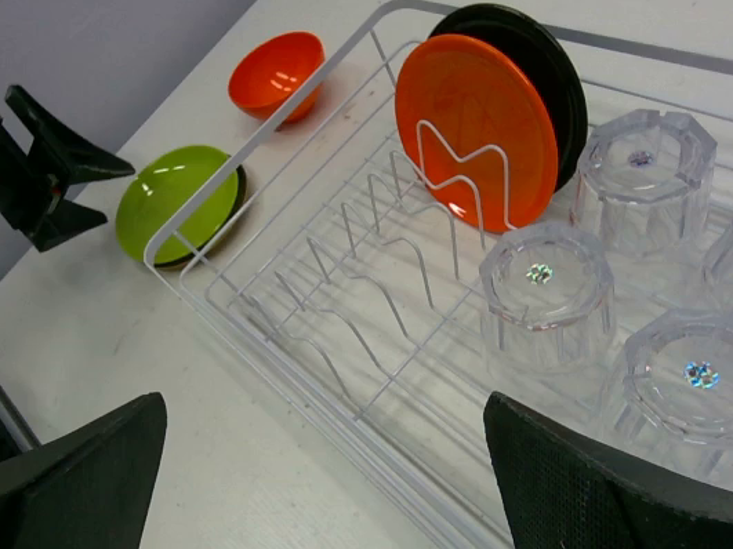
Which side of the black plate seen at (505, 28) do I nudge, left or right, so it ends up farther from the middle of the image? left
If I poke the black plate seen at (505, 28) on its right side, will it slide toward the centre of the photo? yes
